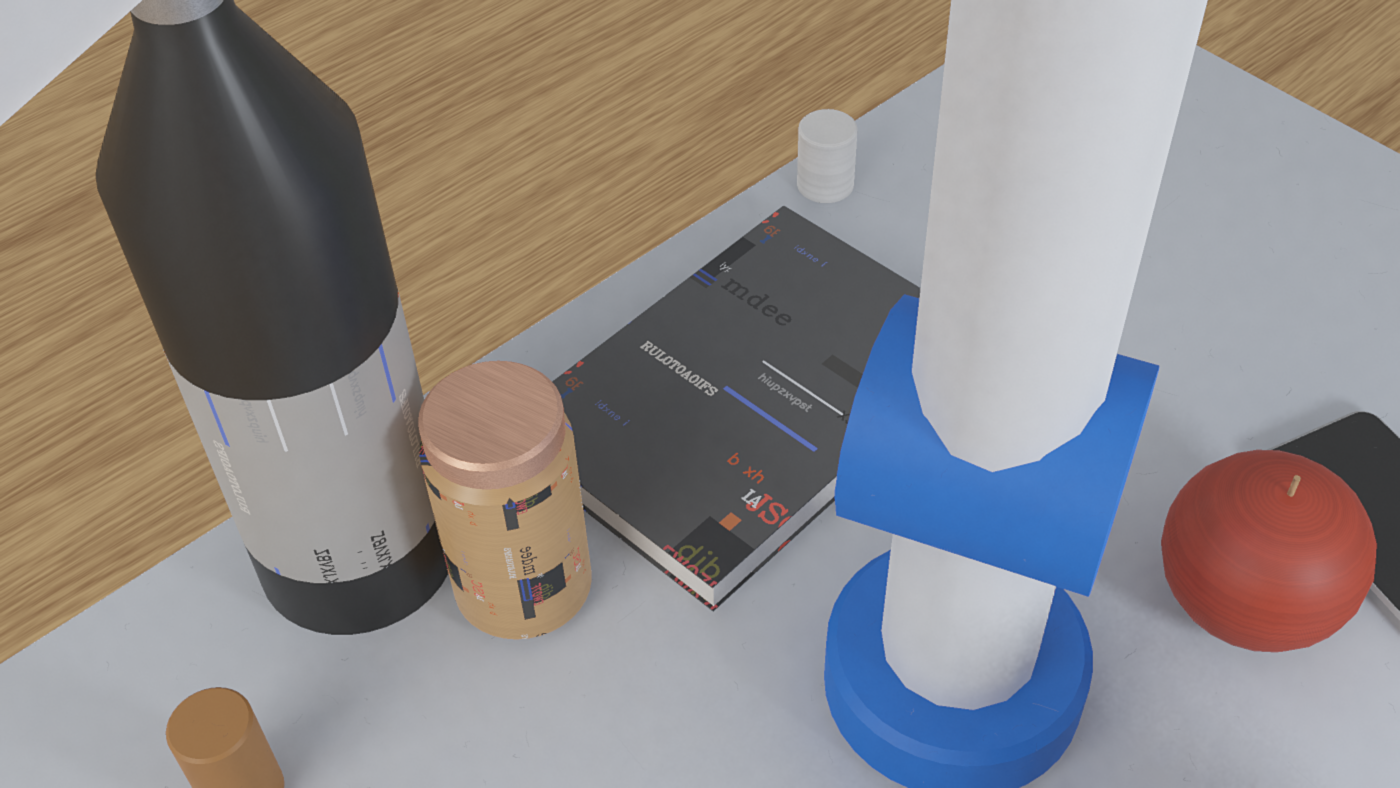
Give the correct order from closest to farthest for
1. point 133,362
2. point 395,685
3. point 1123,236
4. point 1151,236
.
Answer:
point 1123,236
point 395,685
point 1151,236
point 133,362

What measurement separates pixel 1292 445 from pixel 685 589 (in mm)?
287

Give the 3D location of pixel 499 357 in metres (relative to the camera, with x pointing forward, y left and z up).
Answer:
(0.786, 0.099, 0.018)

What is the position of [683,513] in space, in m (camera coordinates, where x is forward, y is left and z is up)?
(0.697, 0.007, -0.052)

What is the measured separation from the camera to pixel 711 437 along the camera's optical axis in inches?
28.52

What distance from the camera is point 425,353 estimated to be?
1.831 m

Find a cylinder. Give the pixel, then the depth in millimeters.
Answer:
(221,742), 587 millimeters

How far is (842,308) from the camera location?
2.545ft

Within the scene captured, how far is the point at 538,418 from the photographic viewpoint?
23.69 inches

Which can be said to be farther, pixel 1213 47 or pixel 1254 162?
pixel 1213 47

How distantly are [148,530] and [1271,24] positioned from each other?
1609 mm

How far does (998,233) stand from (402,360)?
26.5 centimetres

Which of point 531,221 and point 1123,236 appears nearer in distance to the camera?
point 1123,236

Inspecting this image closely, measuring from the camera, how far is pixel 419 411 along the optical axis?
0.632 meters

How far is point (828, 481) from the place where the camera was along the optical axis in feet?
2.317

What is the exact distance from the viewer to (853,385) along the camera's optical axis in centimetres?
74.3

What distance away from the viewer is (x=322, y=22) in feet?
7.394

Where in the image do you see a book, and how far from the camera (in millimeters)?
(729, 403), 737 millimeters

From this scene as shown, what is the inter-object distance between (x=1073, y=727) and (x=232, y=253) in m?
0.362
